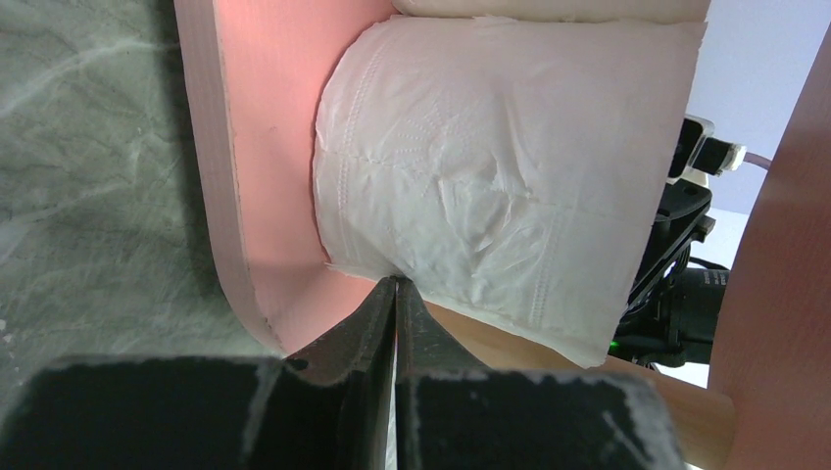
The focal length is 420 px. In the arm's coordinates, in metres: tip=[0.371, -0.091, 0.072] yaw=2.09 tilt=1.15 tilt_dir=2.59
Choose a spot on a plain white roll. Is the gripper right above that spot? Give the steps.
Plain white roll: pixel (500, 119)
Where the gripper would land: (339, 270)
Offset right in the image ≈ 0.004 m
Offset up in the image ≈ 0.059 m
Image right, in the arm's axes = (cos(yaw), sin(yaw)) = (cos(2.09), sin(2.09)) = (-0.496, 0.868)
Image up, in the arm's axes = (-sin(yaw), cos(yaw)) = (-0.868, -0.496)
Move = offset right × image right + offset up × image up = 0.004 × (-0.496, 0.868) + 0.059 × (-0.868, -0.496) = (-0.053, -0.026) m
Goal = tip + move = (0.371, -0.091) + (-0.053, -0.026) = (0.318, -0.117) m
Distance to move = √((-0.053)² + (-0.026)²) = 0.059 m
Lined up (within 0.02 m)? 0.059 ≥ 0.02, so no
